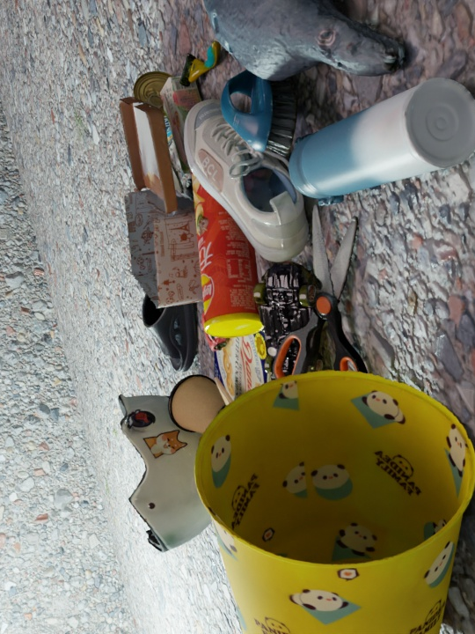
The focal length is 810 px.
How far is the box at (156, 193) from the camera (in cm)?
109.5
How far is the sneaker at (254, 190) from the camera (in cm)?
89.1
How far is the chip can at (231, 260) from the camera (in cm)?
96.2
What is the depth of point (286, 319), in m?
0.884
